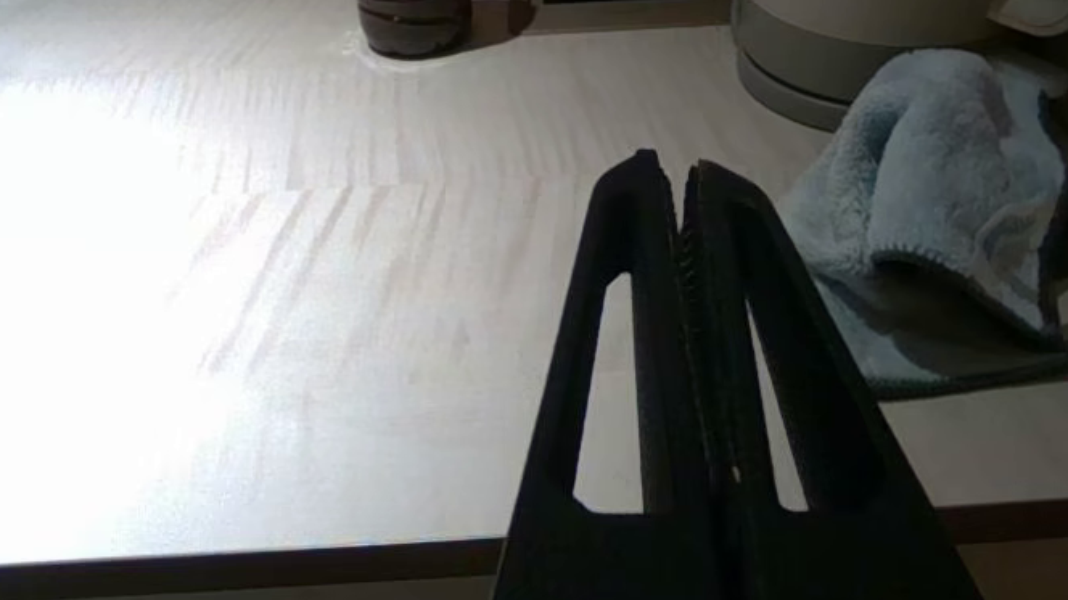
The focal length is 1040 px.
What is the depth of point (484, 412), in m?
0.375
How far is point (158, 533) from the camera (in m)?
0.336
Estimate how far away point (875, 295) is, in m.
0.389
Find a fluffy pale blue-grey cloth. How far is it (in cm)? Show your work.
Location: (925, 205)
Edge pixels: (910, 52), (948, 391)
Size in pixels = √((948 - 910)² + (391 - 52)²) = 341 px
True size ≈ 12.7 cm
Distance from the camera = focal length × true size / size in pixels = 1040 × 12.7 / 341 = 38.7 cm
